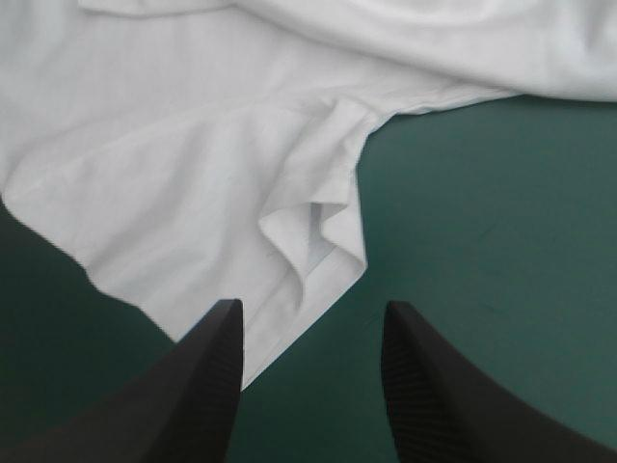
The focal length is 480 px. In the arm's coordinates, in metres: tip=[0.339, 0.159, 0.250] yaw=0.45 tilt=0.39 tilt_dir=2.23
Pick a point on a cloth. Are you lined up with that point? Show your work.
Cloth: at (180, 149)
Spot straight below the gripper: (330, 269)
Offset right in the picture ≈ -0.092 m
Offset up in the picture ≈ 0.070 m
Picture right, in the arm's axes = (cos(yaw), sin(yaw)) = (cos(0.45), sin(0.45)) = (0.900, 0.435)
Picture up, in the arm's axes = (-sin(yaw), cos(yaw)) = (-0.435, 0.900)
Move = offset right × picture right + offset up × picture up = -0.092 × (0.900, 0.435) + 0.070 × (-0.435, 0.900) = (-0.113, 0.023) m
New position = tip + move = (0.339, 0.159) + (-0.113, 0.023) = (0.226, 0.182) m
Length of the move = √((-0.113)² + 0.023²) = 0.115 m
Lined up (within 0.02 m)? 0.115 ≥ 0.02, so no
